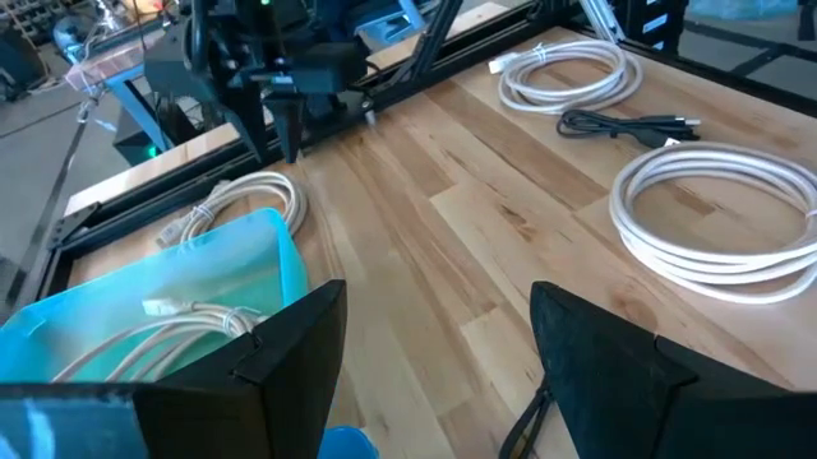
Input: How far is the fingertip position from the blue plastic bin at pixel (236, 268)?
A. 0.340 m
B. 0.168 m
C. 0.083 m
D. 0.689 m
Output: A. 0.340 m
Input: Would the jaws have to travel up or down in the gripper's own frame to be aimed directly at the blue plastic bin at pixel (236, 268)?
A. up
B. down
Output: B. down
